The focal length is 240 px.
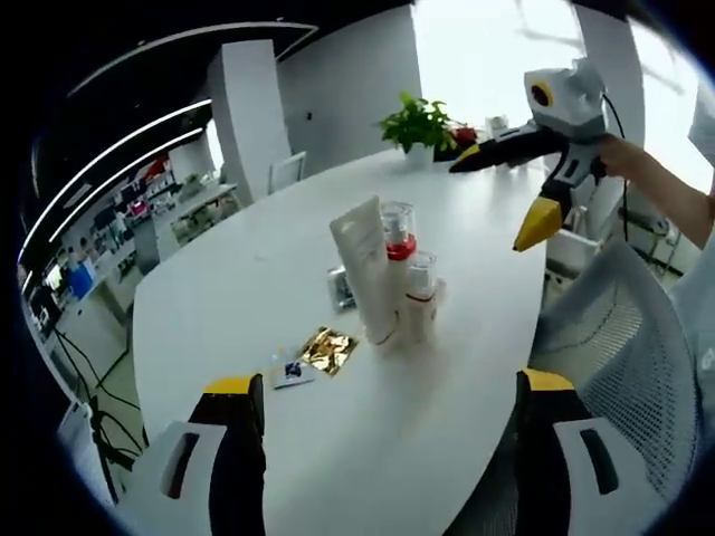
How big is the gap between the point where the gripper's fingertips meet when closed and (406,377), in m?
0.154

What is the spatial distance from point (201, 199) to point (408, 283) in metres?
2.640

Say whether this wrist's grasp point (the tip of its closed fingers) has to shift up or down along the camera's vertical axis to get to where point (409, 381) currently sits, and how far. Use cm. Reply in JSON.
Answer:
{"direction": "down", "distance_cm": 7.3}

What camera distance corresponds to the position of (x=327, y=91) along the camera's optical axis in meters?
2.239

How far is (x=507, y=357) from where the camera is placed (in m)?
0.250

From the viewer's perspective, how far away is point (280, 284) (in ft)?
1.431

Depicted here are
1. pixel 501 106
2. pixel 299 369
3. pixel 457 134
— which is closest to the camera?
pixel 299 369

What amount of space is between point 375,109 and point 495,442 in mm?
2876

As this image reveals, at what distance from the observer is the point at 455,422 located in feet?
0.664

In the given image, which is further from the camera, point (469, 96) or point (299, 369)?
point (469, 96)

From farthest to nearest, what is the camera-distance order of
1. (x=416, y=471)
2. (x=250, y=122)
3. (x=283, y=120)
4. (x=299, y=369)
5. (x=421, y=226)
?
(x=283, y=120) > (x=250, y=122) > (x=421, y=226) > (x=299, y=369) > (x=416, y=471)

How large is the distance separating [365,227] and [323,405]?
0.203 metres

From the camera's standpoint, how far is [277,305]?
1.269 feet

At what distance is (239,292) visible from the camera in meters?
0.434

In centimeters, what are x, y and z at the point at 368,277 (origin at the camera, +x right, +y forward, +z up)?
(-1.1, 20.8, -0.3)

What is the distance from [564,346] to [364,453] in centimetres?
27.8

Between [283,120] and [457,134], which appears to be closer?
[457,134]

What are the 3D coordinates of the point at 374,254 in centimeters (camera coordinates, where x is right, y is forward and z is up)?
(-0.5, 21.0, 1.8)

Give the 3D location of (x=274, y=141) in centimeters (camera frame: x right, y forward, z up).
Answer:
(-125.3, 226.7, 156.9)

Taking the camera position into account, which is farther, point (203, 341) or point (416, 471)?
point (203, 341)

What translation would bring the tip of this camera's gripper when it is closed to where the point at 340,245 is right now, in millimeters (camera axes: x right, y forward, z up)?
(-28, 54, 73)

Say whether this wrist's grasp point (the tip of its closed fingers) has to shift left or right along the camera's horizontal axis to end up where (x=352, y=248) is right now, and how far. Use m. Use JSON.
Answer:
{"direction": "left", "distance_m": 0.020}

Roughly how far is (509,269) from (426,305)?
0.759 feet

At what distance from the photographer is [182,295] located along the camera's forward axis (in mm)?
459

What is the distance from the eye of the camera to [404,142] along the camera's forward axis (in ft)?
3.093

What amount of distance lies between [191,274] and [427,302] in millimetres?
685

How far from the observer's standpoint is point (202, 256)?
625mm
